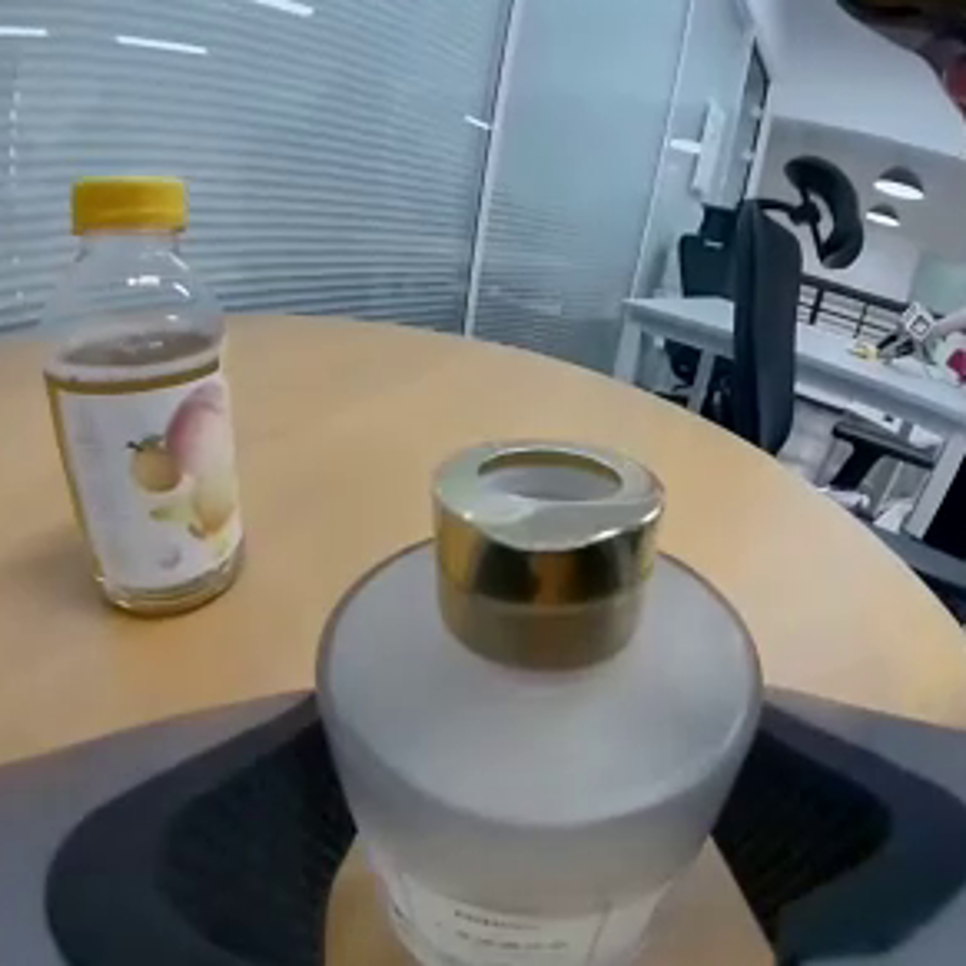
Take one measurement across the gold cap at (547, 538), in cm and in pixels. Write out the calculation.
True size ≈ 2.7 cm
Opposite edges: (547, 443), (547, 665)
Size in the image = 665 − 443 = 222 px
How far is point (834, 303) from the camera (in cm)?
398.5
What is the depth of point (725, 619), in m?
0.07
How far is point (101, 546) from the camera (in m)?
0.16
